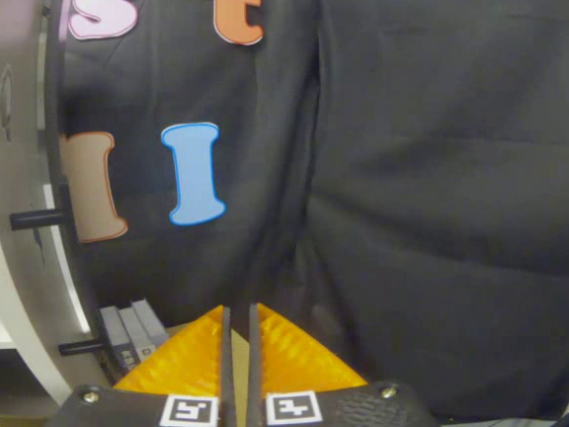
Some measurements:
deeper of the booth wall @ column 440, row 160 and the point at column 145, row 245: the point at column 145, row 245
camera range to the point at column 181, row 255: 91.5 cm
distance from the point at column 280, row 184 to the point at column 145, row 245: 46.4 cm
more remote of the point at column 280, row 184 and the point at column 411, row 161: the point at column 280, row 184
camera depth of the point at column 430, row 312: 79.2 cm
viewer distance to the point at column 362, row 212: 92.4 cm
